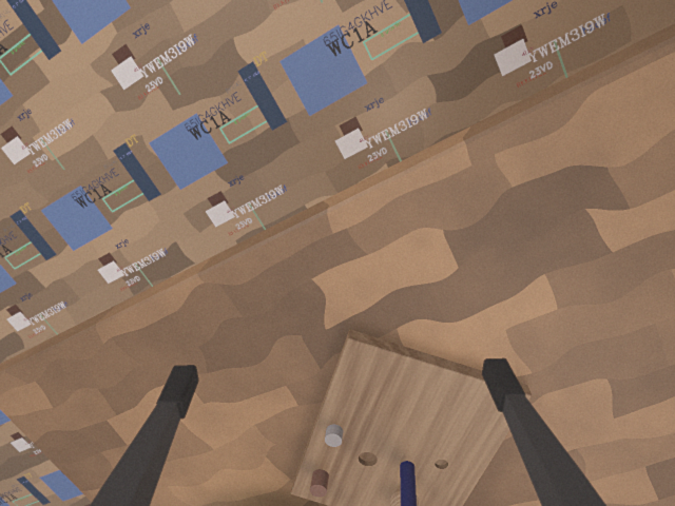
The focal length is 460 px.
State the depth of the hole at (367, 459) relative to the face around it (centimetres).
0.4 cm
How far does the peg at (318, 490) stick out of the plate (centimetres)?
1.3 cm
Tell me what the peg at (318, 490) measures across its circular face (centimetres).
1.2 cm
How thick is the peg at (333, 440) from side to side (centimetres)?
1.2 cm
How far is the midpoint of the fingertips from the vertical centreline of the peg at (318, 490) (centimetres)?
19.3 cm
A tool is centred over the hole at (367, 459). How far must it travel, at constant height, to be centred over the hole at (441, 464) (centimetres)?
5.1 cm
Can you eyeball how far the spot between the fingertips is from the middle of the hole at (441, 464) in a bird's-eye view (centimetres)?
17.9 cm
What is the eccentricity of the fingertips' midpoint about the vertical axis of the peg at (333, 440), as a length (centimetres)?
14.7 cm
